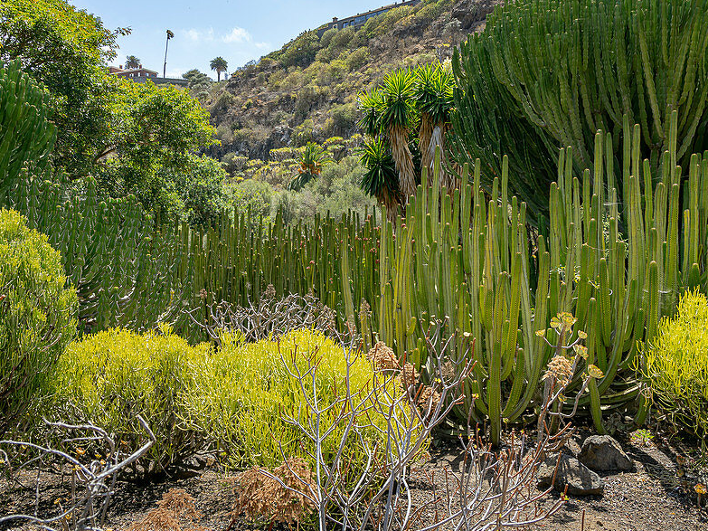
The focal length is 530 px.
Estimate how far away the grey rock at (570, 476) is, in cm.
239.3
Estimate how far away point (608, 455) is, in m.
2.547
